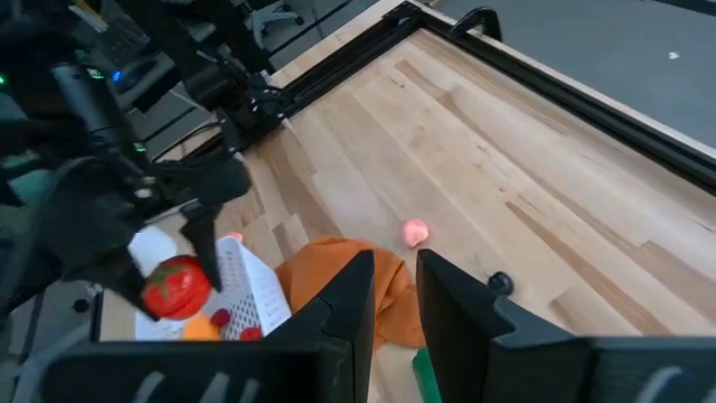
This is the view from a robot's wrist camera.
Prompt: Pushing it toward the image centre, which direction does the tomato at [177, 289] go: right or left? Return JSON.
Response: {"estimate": "right"}

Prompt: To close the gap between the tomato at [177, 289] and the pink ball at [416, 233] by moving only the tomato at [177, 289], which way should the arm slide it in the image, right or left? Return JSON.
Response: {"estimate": "right"}

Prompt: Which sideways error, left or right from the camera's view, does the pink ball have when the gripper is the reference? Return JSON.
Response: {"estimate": "right"}

